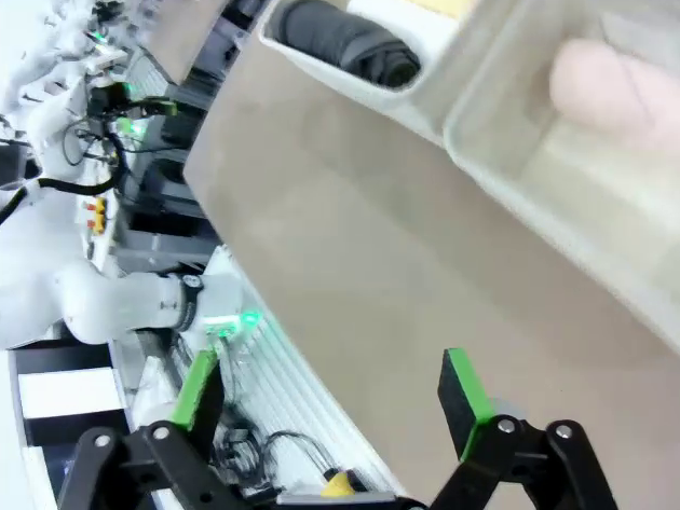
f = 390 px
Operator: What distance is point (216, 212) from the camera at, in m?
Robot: 0.698 m
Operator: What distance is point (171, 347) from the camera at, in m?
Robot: 1.061 m
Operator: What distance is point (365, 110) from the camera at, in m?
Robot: 0.488 m
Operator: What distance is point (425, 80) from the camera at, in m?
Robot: 0.274 m
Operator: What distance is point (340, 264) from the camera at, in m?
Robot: 0.490 m
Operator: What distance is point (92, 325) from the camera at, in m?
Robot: 0.567 m
